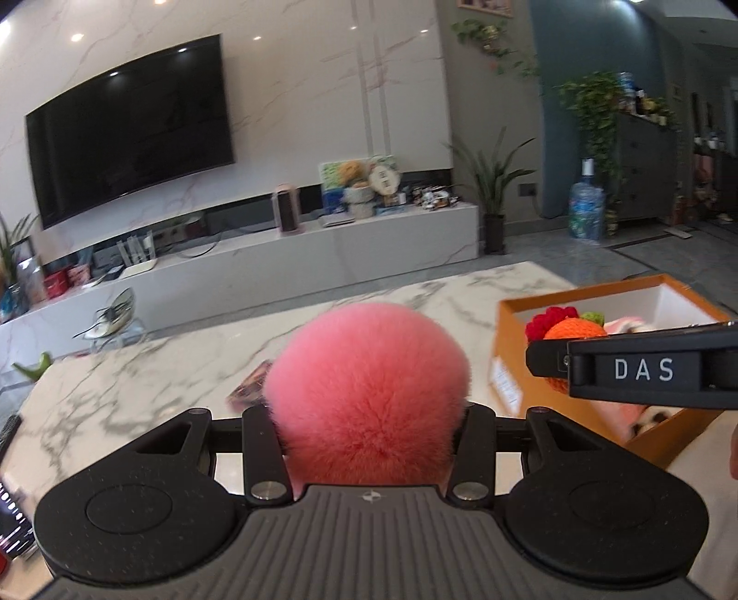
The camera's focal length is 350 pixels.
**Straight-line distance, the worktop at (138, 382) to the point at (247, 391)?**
Roughly 24.0cm in a straight line.

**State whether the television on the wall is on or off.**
It looks off.

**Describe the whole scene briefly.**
A black gripper is at a marble-patterned table in a living room, with a fluffy pink ball between its jaws. An open orange box with colourful soft-looking items in it sits on the right. Behind the table are a wall-mounted television, a long white ledge with assorted items and several green plants.

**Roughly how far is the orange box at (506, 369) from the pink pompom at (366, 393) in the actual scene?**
Somewhere around 29.1cm.

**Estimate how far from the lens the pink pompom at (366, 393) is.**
Around 9.2cm.

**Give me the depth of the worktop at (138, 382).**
46.4cm from the camera.

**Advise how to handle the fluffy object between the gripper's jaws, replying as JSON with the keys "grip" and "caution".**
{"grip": "Hold it gently from both sides with light, even pressure", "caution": "Avoid squeezing hard or catching the fluff in the jaws"}

